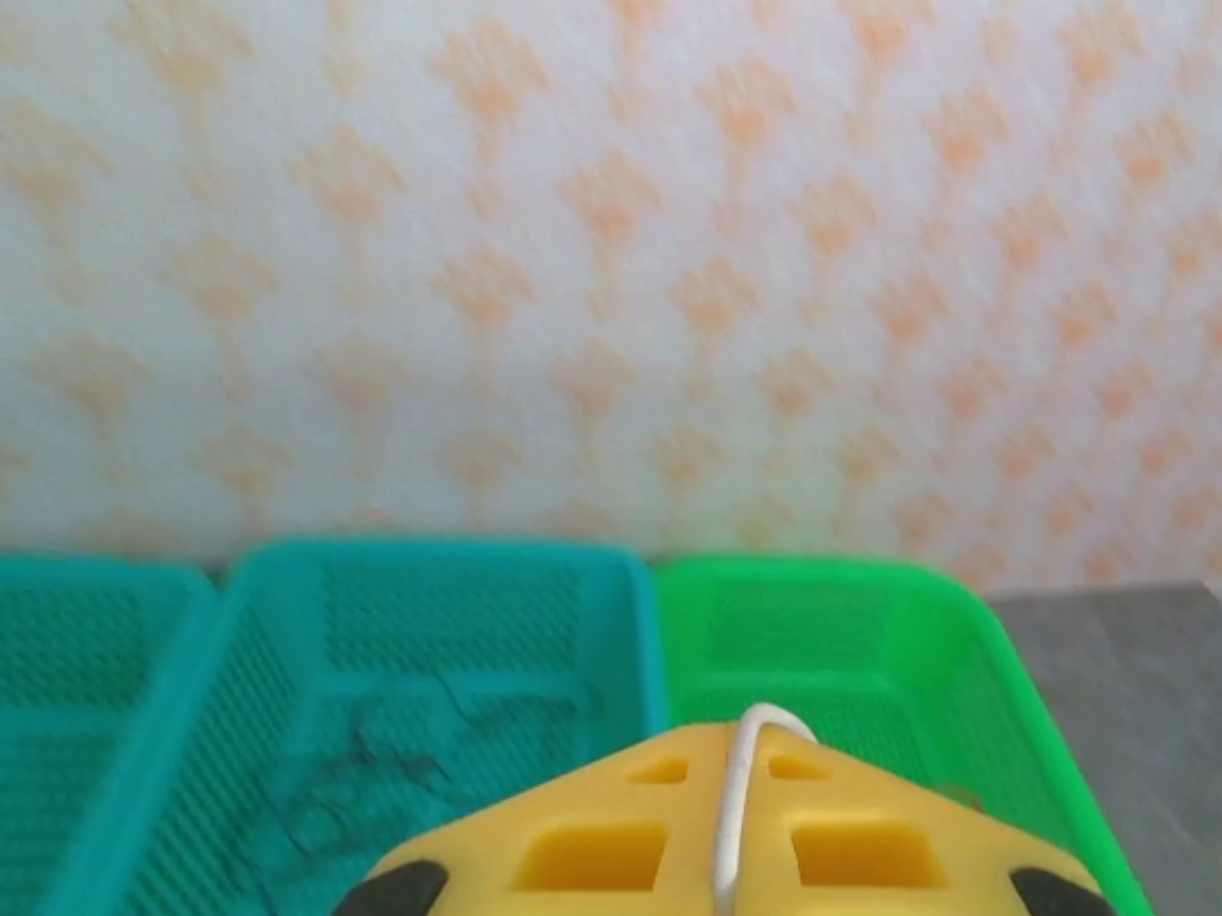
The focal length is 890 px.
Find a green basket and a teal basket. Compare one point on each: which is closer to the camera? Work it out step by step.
Green basket: at (894, 663), depth ≈ 68.9 cm
Teal basket: at (386, 685), depth ≈ 61.4 cm
Depths: 61.4 < 68.9
Closer to the camera: teal basket
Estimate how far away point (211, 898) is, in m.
0.463
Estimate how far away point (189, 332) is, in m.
0.500
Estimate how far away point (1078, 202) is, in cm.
59.8
